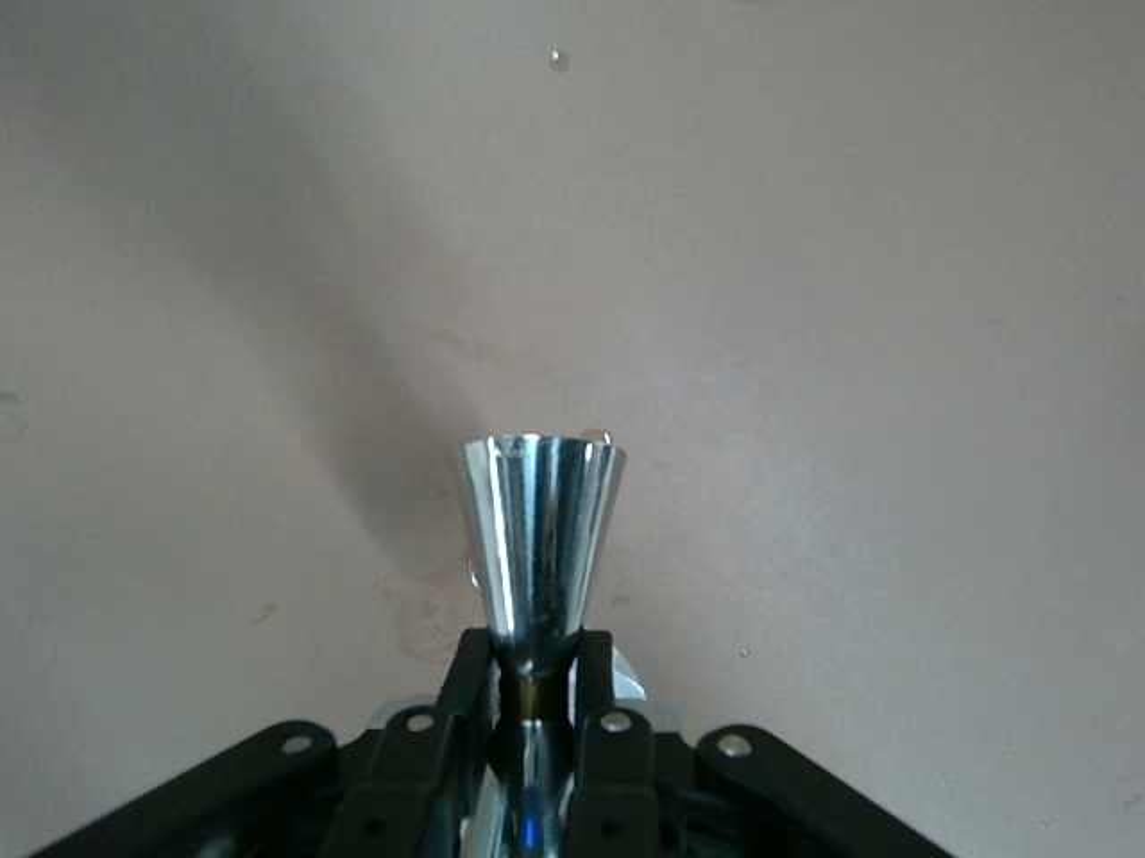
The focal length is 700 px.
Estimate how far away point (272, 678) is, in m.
0.381
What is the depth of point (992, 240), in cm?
34.5
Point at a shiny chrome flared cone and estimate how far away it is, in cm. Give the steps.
Location: (539, 492)
Endpoints: (542, 437), (542, 676)
Span in the image = 676 - 437 = 239 px
Physical span ≈ 4.9 cm
Distance = focal length · physical span / span in the image = 700 · 4.9 / 239 = 14.4 cm
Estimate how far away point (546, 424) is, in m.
0.354
